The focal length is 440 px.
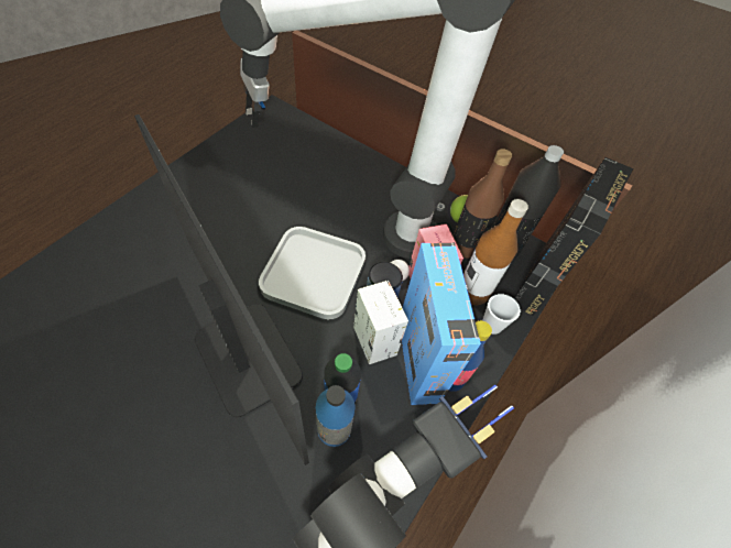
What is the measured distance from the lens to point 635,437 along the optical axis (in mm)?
820

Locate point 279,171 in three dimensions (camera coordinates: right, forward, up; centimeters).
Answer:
(-25.0, 125.3, 29.2)

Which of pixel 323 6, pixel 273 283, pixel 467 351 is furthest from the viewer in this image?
pixel 273 283

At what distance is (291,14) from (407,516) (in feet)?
3.044

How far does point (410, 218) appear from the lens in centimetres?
103.6

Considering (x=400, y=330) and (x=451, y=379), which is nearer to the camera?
(x=451, y=379)

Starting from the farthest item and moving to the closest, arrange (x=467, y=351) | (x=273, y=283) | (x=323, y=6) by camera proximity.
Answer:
(x=273, y=283)
(x=323, y=6)
(x=467, y=351)

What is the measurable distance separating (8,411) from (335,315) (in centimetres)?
68.6

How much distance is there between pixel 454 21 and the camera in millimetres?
652

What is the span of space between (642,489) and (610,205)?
473 mm

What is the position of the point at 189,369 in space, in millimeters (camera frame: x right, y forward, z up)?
(-373, 913, -203)

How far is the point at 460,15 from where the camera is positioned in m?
0.642

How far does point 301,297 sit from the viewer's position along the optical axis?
1026 mm

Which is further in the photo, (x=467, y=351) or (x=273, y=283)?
(x=273, y=283)

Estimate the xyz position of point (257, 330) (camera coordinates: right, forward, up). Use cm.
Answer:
(-12.5, 50.0, -6.6)

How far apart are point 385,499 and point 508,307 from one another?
51.8 centimetres

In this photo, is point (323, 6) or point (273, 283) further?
point (273, 283)

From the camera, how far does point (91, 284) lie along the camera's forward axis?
1006 millimetres

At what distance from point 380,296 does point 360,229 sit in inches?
13.46

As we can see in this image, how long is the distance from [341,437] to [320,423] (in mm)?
77

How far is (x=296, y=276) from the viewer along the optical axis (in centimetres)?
105.7

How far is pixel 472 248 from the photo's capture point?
3.596 ft

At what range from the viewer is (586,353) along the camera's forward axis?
6.599 feet
